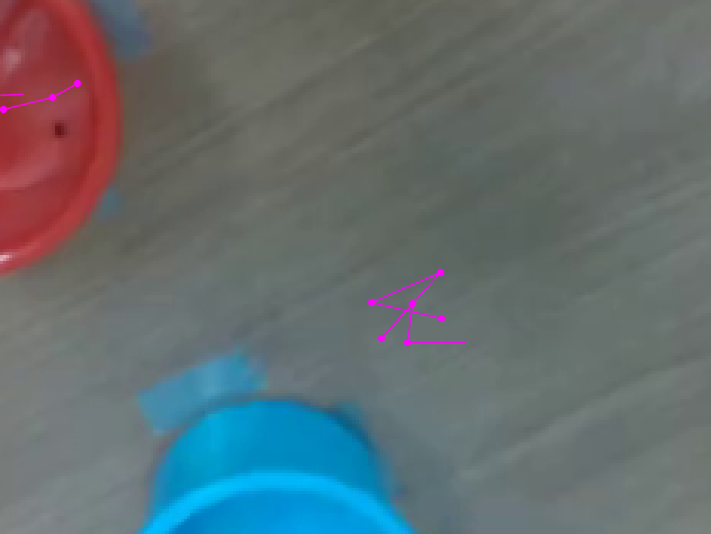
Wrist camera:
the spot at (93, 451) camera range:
0.441 meters
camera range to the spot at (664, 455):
0.465 meters
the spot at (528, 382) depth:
0.450 meters
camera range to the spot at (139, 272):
0.421 meters
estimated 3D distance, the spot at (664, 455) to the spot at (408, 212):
0.135 meters
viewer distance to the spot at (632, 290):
0.442 meters
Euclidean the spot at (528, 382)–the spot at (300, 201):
0.107 meters
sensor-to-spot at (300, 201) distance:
0.419 meters
